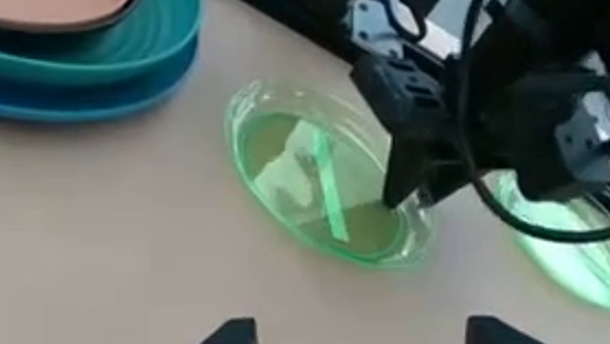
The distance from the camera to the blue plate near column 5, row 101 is 33.3 cm.
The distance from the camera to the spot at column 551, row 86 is 36.6 cm.
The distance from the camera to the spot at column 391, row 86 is 40.0 cm.
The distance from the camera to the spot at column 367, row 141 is 51.9 cm.
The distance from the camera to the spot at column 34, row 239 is 31.0 cm.
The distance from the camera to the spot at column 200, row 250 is 35.9 cm.
